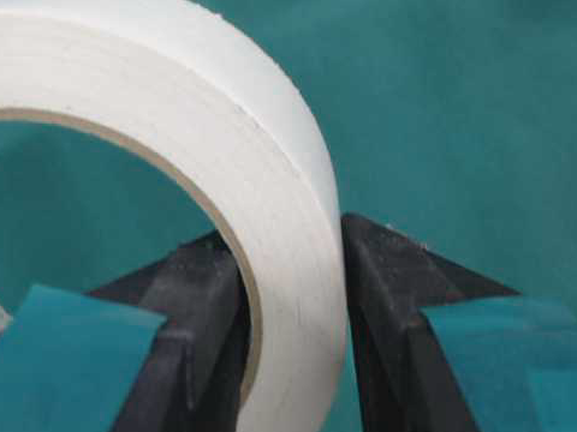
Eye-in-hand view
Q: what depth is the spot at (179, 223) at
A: 332 mm
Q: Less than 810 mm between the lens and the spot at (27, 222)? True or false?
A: true
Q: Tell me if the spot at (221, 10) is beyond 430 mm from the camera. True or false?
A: false
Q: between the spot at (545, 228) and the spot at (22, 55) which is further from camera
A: the spot at (545, 228)
